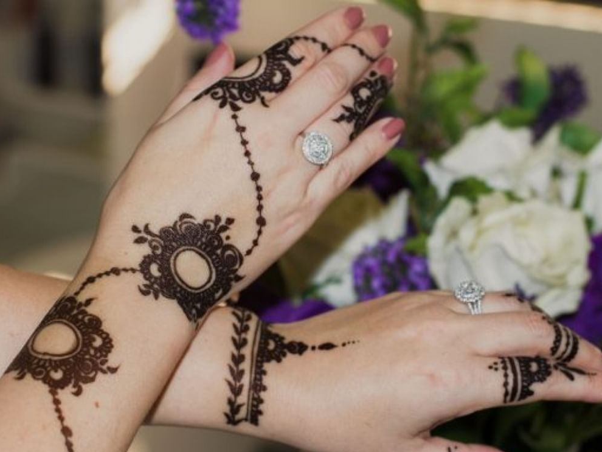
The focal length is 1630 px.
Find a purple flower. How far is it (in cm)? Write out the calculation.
Pixel: (558, 98)
Endpoints: (514, 103), (584, 84)
Size in the image = √((584 - 514)² + (103 - 84)²) = 73 px
Physical size ≈ 4.2 cm
Distance = focal length · physical size / size in the image = 1630 · 4.2 / 73 = 93.8 cm
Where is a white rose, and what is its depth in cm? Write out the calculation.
Pixel: (512, 249)
Endpoints: (431, 233), (585, 264)
Size in the image = √((585 - 431)² + (264 - 233)²) = 157 px
Physical size ≈ 7.8 cm
Distance = focal length · physical size / size in the image = 1630 · 7.8 / 157 = 81.0 cm
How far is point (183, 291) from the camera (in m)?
0.776
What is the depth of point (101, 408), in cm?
72.6
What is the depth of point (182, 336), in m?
0.771
